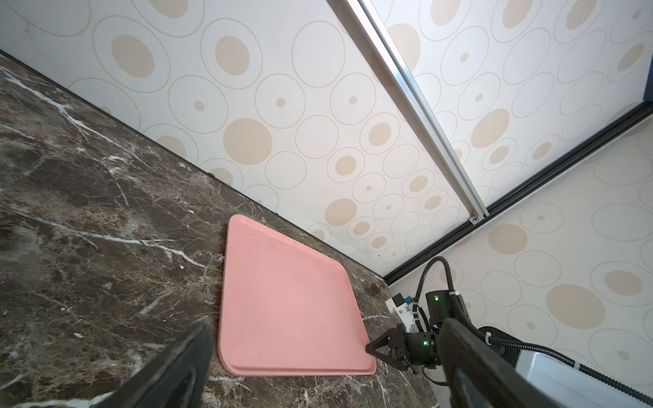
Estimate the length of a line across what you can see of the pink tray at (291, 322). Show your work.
Physical size: about 27.0 cm
Edge pixels: (296, 241), (296, 375)
Apparent size = 375 - 241 = 134 px
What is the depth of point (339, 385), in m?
0.411
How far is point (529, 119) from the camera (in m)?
0.623
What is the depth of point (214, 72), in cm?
42.1
